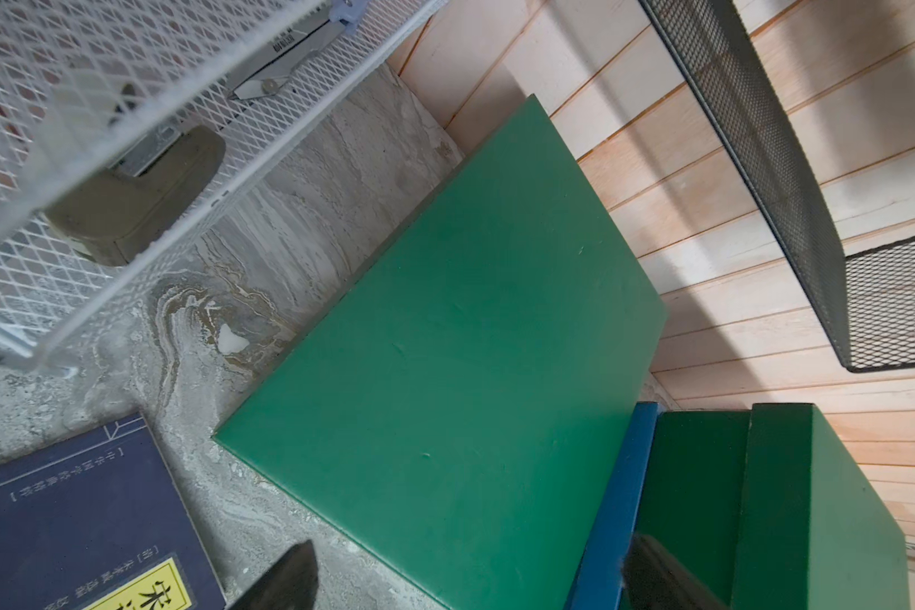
To reach the navy book, the hand has to go left.
The approach-axis offset between the TCP and the navy book is 2.7in.
